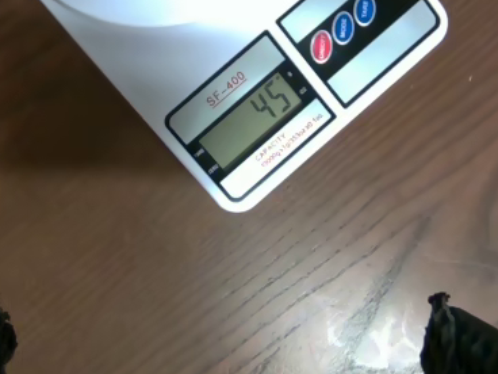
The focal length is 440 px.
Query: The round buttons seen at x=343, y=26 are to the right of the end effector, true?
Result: yes
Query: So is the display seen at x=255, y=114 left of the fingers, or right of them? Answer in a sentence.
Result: To reach the display seen at x=255, y=114, the hand has to go right.
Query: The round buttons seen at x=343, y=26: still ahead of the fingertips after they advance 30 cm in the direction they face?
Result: no
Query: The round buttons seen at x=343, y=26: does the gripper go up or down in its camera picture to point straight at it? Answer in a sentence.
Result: Going by the hand-eye camera, the hand must shift toward the round buttons seen at x=343, y=26 up.
